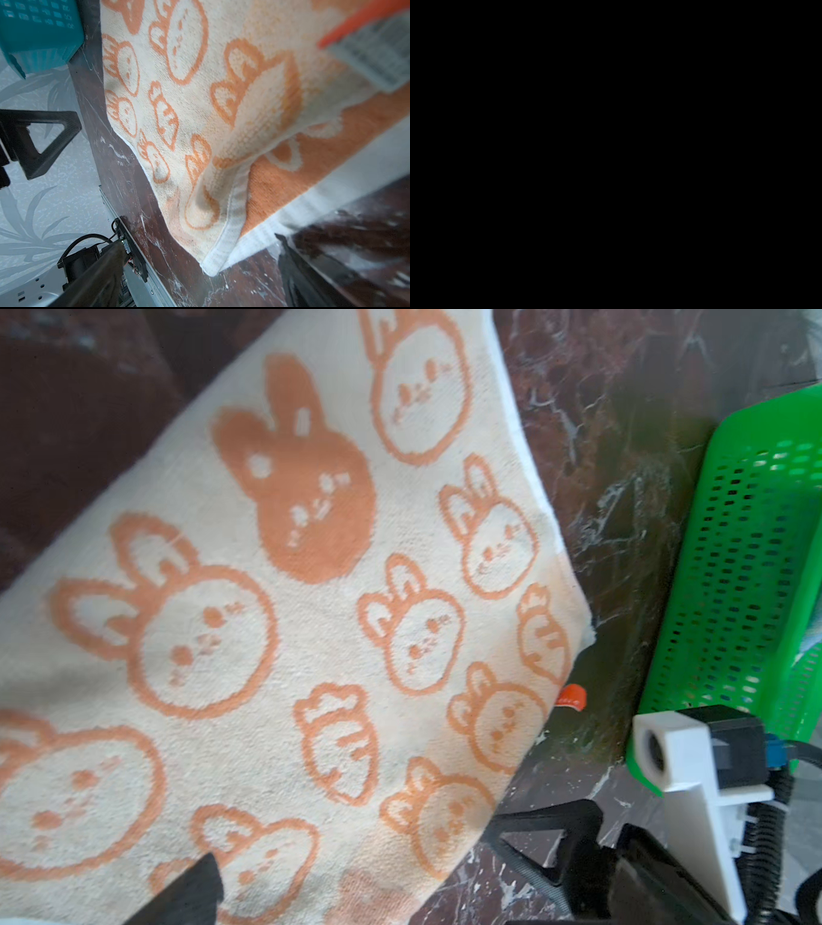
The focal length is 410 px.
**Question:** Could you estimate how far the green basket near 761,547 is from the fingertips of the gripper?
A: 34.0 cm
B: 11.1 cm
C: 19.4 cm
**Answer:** A

